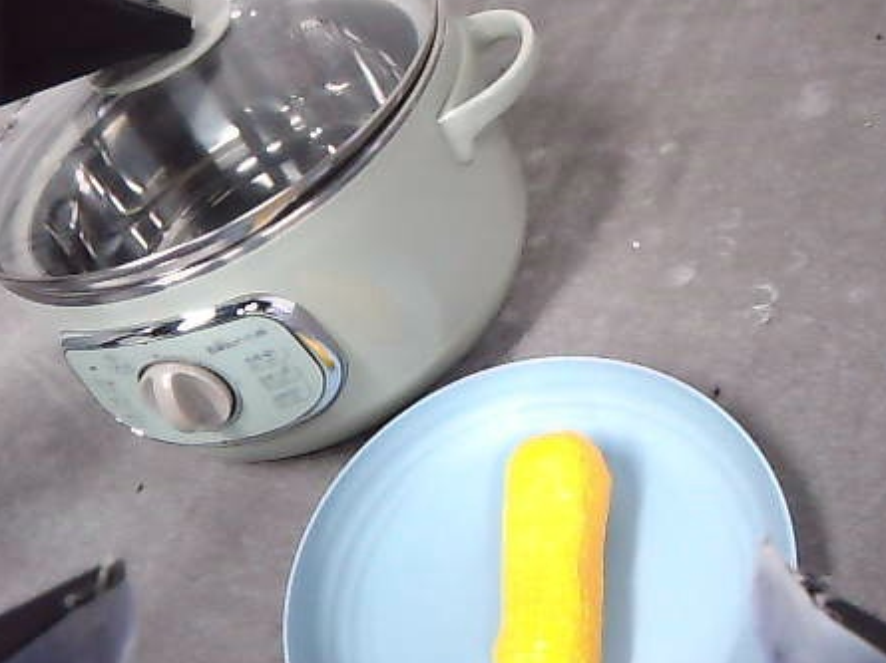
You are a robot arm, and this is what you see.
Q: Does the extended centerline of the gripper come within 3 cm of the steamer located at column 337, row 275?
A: no
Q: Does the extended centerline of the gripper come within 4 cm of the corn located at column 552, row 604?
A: no
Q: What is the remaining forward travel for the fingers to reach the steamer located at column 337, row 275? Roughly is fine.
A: 23 cm
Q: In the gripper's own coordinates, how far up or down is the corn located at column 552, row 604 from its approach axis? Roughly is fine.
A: down 10 cm
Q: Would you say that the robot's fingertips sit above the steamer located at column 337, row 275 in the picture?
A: no
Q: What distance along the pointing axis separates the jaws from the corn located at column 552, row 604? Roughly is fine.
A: 15 cm
